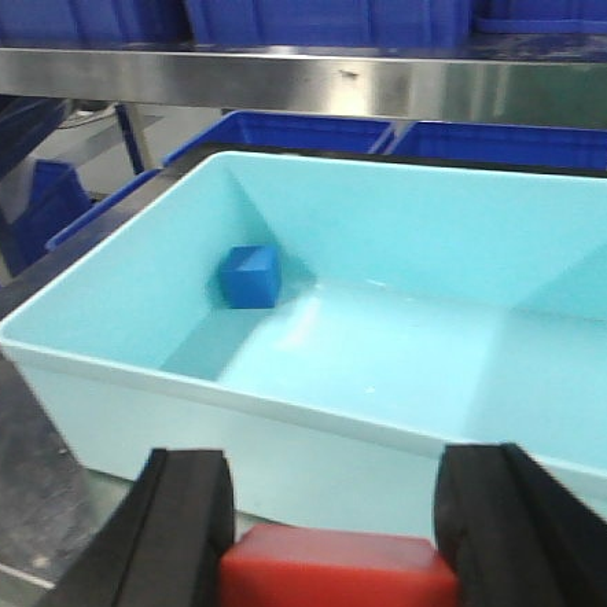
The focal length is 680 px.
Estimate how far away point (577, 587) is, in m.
0.076
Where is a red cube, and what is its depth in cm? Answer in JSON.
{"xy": [339, 589], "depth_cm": 9.5}
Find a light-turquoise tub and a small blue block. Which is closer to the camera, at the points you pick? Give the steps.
Light-turquoise tub: pixel (305, 448), depth ≈ 30.5 cm
Small blue block: pixel (252, 275), depth ≈ 49.4 cm
Compare the depths: 30.5 < 49.4
Answer: light-turquoise tub
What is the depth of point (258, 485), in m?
0.341
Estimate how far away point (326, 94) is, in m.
0.707
